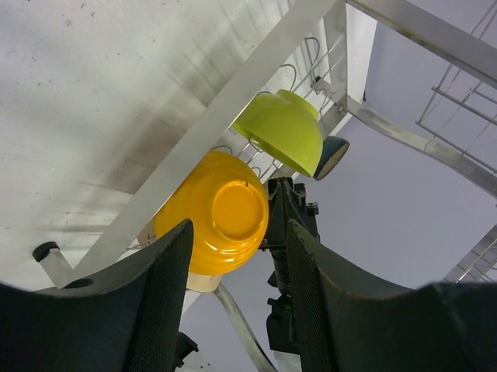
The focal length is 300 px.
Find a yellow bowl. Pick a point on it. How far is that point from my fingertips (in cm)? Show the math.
Where the fingertips would meet: pixel (236, 238), depth ≈ 14.8 cm
Yellow bowl: pixel (221, 195), depth ≈ 26.0 cm
Forward = object depth - fingertip depth = 26.0 - 14.8 = 11.2 cm
Right of the fingertips ≈ -1.9 cm
Down from the fingertips ≈ -1.8 cm
Total distance = √(forward² + right² + down²) = √(11.2² + (-1.9)² + (-1.8)²) = 11.5 cm
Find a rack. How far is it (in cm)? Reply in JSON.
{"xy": [330, 93], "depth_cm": 46.9}
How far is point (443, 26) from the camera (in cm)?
23.1
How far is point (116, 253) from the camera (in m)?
0.267
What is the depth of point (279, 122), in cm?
28.2
